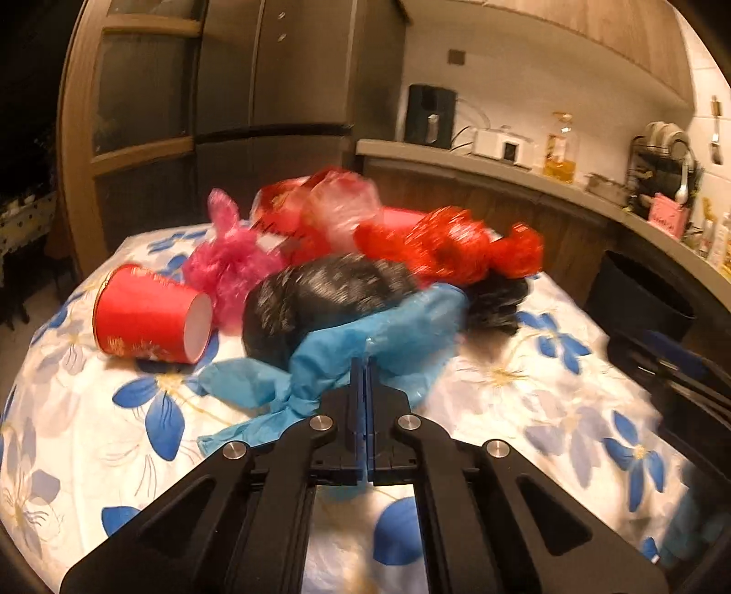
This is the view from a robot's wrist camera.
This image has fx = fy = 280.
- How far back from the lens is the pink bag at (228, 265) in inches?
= 7.7
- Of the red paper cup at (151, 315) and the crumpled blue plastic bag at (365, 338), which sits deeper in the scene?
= red paper cup
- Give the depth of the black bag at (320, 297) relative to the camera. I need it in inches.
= 5.7
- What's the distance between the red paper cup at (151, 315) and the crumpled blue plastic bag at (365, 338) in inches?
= 5.6
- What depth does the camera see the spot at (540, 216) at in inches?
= 30.8
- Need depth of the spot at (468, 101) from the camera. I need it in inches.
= 42.1
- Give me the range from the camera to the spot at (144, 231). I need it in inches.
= 36.2
